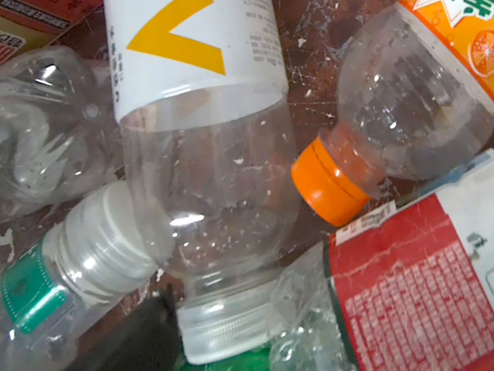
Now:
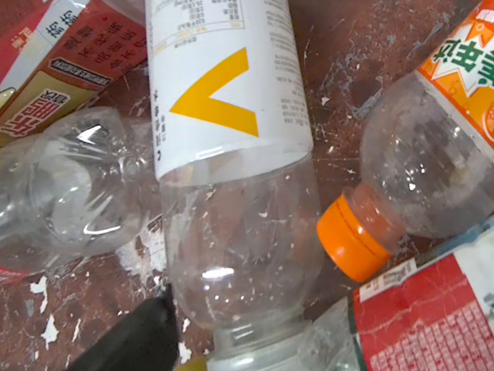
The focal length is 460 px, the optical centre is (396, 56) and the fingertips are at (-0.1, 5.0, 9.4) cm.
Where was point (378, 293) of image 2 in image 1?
[355, 235]
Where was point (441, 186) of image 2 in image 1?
[424, 126]
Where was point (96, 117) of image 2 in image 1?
[49, 56]
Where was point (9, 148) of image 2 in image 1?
out of view
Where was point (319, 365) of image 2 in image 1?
[292, 311]
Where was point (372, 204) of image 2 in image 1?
[349, 146]
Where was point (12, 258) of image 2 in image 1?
out of view
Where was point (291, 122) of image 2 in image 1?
[262, 60]
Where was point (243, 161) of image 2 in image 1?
[213, 106]
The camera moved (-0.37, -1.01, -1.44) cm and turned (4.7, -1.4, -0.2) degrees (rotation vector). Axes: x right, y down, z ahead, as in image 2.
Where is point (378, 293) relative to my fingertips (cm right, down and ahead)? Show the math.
In image 1: (355, 235)
Lens distortion: small, but non-square pixels can throw off triangulation
Estimated depth: about 15.7 cm
Right of the camera: about -0.6 cm
Down from the camera: about 7.5 cm
From the fingertips = (right, down, depth) - fingertips = (-0.6, 7.5, 15.7) - (-0.1, 5.0, 9.4) = (-0.5, 2.5, 6.3) cm
Would closing now pinch that exact spot? no
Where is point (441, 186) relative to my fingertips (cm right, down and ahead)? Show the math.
In image 1: (424, 126)
Lens distortion: small, but non-square pixels can throw off triangulation
Estimated depth: about 17.1 cm
Right of the camera: about 1.7 cm
Down from the camera: about 4.5 cm
From the fingertips = (right, down, depth) - fingertips = (1.7, 4.5, 17.1) - (-0.1, 5.0, 9.4) = (1.8, -0.5, 7.7) cm
Would closing now pinch that exact spot? no
